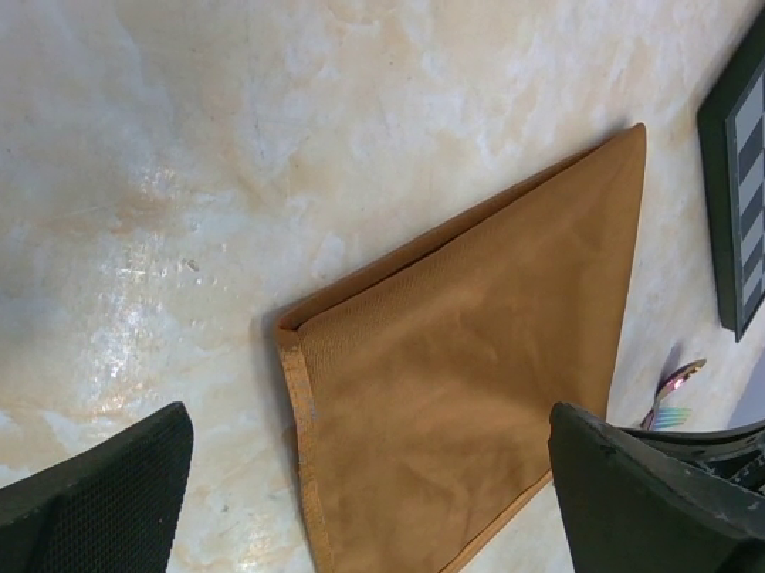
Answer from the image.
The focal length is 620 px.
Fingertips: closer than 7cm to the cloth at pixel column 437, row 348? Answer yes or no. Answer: No.
